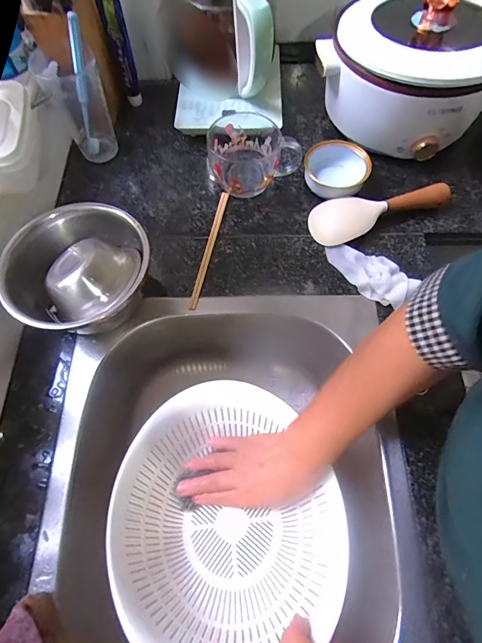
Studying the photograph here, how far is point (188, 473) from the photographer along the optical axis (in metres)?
0.46

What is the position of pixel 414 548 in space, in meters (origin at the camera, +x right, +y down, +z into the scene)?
(0.180, 0.236, 0.373)

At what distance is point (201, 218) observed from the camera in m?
0.56

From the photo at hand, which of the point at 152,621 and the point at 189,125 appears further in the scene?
the point at 189,125

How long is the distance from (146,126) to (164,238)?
0.24 metres

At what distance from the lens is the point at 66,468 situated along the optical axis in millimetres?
414

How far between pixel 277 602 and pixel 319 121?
713 millimetres

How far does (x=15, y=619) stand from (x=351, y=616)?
0.34 m

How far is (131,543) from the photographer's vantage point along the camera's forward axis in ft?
1.27

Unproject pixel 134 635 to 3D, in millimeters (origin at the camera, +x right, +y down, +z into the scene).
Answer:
(-93, 275, 315)

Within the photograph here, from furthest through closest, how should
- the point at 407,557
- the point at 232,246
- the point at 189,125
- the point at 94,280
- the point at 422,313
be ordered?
the point at 189,125, the point at 232,246, the point at 94,280, the point at 407,557, the point at 422,313

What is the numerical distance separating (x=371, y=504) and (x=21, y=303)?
483mm

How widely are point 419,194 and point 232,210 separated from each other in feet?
0.91

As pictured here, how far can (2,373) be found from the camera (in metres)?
0.46

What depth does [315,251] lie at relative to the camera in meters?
0.53

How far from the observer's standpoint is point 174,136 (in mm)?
628

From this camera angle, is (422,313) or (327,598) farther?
(327,598)

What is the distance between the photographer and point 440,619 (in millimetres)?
350

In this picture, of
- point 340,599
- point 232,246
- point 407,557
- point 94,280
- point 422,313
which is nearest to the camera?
point 422,313

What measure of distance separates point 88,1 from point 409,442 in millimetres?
751

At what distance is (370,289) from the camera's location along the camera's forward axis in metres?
0.49

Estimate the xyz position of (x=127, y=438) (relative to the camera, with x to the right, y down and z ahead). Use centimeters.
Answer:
(-17.0, 17.5, 53.9)

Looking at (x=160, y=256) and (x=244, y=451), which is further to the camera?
(x=160, y=256)
